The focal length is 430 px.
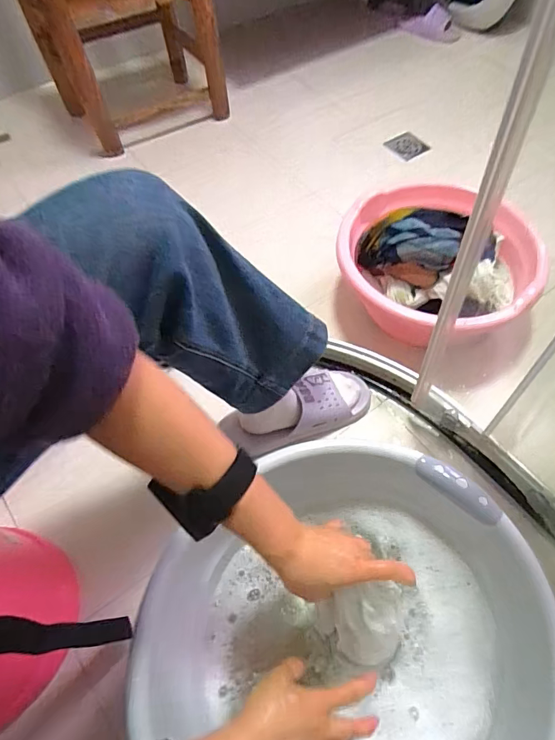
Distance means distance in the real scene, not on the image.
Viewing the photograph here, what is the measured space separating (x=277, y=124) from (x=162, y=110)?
0.33 m

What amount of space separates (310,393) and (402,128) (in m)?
1.01

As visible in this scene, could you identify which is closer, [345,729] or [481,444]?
[345,729]

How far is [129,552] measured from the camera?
66.5cm

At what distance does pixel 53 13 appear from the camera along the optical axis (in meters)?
1.07

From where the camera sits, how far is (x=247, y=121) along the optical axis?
4.501 ft

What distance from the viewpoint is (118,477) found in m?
0.76

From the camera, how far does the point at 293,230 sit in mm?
1320

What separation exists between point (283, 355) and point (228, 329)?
0.11 meters

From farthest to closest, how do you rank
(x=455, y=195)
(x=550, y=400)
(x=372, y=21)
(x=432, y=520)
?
(x=372, y=21)
(x=455, y=195)
(x=550, y=400)
(x=432, y=520)

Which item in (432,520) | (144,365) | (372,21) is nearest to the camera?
(144,365)

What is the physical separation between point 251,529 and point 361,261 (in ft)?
2.24

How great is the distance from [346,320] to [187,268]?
59.3 cm

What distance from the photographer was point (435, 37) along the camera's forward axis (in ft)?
5.47

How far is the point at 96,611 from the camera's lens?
23.97 inches

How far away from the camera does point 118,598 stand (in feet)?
2.04

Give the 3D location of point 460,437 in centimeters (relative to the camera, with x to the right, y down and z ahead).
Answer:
(30.9, 11.5, 66.8)

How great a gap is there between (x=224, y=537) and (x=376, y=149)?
1181 millimetres

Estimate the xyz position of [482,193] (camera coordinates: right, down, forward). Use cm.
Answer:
(19.3, -16.0, 39.0)

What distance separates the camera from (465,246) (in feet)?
1.45

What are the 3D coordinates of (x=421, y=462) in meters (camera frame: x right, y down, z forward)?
(0.179, 0.116, 0.494)

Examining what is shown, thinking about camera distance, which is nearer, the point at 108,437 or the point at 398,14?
the point at 108,437
